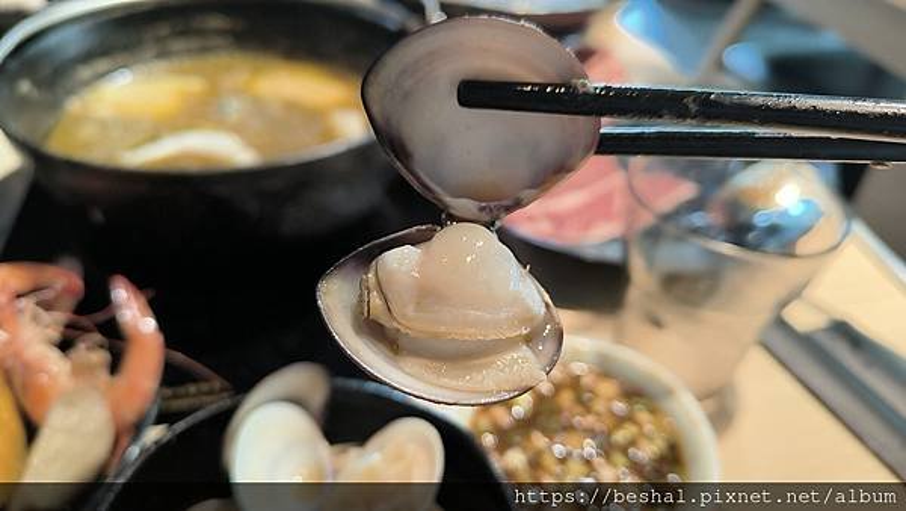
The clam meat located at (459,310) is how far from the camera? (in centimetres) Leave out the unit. 27.9
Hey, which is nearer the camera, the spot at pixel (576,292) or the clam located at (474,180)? clam located at (474,180)
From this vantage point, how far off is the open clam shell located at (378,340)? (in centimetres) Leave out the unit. 28.0
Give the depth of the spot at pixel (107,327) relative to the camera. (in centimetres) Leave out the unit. 36.8
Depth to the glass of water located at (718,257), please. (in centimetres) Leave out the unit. 38.3
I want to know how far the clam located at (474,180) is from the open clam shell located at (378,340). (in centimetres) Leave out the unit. 3.8
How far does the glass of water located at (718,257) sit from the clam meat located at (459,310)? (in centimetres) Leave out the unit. 12.7
